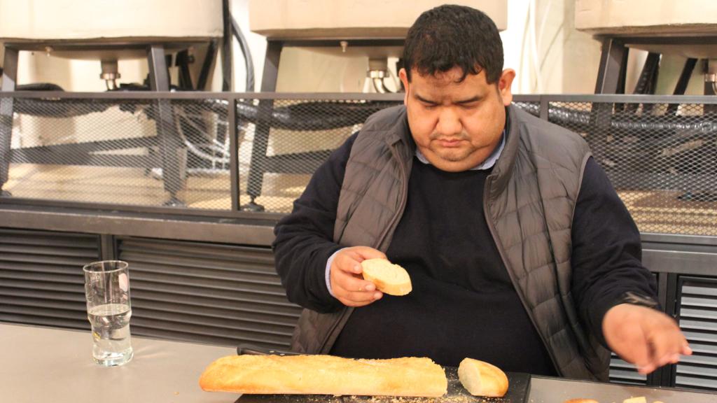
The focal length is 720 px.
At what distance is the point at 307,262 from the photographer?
119cm

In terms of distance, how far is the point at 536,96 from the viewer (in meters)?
1.70

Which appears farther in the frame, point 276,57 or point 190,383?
point 276,57

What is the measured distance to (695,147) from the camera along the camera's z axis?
5.28ft

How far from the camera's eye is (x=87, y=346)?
102 cm

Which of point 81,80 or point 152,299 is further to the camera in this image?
point 81,80

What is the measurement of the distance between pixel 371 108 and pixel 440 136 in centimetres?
74

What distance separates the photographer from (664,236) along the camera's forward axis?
1.68 meters

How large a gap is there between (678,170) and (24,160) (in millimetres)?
1792

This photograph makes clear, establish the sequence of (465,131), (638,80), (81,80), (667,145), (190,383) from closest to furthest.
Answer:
1. (190,383)
2. (465,131)
3. (667,145)
4. (638,80)
5. (81,80)

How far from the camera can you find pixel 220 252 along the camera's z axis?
200 centimetres

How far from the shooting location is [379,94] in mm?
1788

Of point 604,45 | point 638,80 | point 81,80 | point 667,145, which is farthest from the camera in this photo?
point 81,80

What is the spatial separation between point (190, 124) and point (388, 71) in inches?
30.0

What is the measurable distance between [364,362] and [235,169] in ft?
3.72

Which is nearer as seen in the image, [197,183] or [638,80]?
[197,183]

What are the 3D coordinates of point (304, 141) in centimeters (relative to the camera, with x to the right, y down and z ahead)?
(-14, -16, 190)

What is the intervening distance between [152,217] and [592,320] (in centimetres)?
135

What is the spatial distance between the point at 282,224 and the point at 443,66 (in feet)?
1.45

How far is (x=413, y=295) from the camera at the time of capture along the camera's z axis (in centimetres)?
121

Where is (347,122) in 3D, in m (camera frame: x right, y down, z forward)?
(-0.03, -0.20, 1.85)

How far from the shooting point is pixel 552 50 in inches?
109

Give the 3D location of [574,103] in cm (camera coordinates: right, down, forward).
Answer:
(50, -23, 167)
